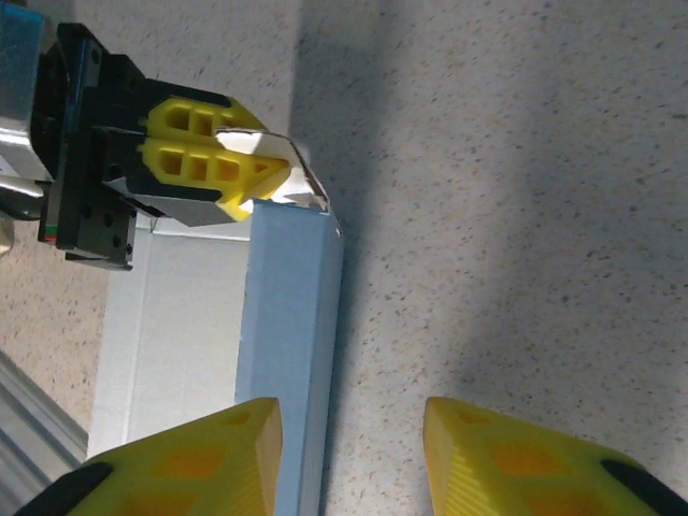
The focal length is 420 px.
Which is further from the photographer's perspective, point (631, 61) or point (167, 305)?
point (167, 305)

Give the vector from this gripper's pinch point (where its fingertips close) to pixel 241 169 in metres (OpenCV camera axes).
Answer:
(-0.048, -0.076, 0.094)

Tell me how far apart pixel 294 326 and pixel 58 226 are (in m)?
0.102

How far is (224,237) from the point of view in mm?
320

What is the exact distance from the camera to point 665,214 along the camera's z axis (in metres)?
0.249

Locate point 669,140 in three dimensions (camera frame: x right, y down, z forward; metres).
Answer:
(0.196, -0.074, 0.252)

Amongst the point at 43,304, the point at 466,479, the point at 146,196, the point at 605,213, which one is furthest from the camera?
the point at 43,304

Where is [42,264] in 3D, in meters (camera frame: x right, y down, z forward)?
(-0.263, 0.002, 0.362)

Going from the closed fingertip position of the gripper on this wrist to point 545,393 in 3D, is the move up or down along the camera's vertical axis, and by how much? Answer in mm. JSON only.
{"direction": "down", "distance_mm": 47}

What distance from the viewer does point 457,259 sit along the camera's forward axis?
0.910 ft

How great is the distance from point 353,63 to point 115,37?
21.7cm

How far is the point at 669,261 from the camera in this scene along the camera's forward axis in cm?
24.7

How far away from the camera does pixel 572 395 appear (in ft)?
0.837

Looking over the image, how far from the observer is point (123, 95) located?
0.577ft

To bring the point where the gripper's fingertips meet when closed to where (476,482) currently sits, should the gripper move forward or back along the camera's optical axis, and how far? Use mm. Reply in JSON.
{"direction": "back", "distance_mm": 34}

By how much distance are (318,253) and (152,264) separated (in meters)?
0.224

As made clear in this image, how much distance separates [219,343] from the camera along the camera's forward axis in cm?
31.5

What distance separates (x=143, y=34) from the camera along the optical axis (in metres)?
0.352

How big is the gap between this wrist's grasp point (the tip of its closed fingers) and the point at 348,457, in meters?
0.216

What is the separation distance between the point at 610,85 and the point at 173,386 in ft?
1.207

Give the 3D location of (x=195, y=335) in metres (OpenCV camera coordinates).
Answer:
(-0.115, 0.056, 0.320)

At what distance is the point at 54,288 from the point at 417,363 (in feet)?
1.019

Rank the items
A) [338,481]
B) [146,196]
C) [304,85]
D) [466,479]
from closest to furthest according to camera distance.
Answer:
[466,479] < [146,196] < [338,481] < [304,85]

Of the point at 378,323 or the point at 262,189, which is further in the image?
the point at 378,323

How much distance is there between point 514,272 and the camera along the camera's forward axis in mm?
268

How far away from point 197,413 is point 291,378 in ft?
0.608

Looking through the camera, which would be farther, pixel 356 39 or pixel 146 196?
pixel 356 39
